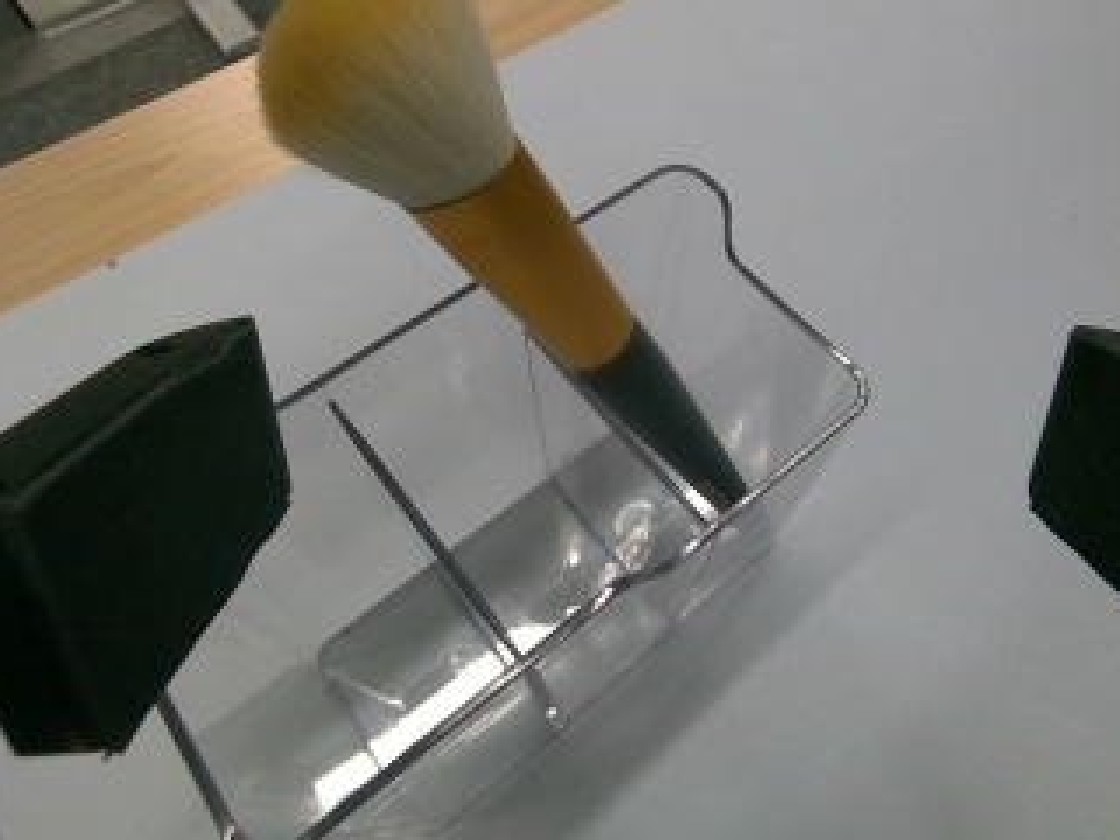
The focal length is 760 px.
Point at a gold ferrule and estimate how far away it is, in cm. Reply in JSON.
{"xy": [505, 229], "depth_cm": 11.7}
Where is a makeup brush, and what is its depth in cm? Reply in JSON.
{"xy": [383, 92], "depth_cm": 9.1}
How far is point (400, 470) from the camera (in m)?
0.17
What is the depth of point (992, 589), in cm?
21.8
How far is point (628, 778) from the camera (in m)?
0.20
